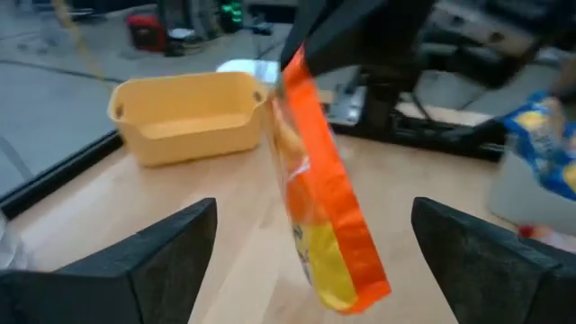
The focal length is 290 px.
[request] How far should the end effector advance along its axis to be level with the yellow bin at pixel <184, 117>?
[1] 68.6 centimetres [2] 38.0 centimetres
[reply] [2]
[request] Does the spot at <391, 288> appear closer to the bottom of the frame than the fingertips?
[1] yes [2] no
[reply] [1]
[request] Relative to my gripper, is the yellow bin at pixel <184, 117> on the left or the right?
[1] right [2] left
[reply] [2]
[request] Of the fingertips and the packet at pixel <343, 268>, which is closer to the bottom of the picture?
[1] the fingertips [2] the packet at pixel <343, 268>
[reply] [2]
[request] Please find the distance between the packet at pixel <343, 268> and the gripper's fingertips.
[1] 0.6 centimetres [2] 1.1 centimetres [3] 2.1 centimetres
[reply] [3]
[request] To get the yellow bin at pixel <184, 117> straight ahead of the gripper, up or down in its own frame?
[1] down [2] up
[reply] [1]
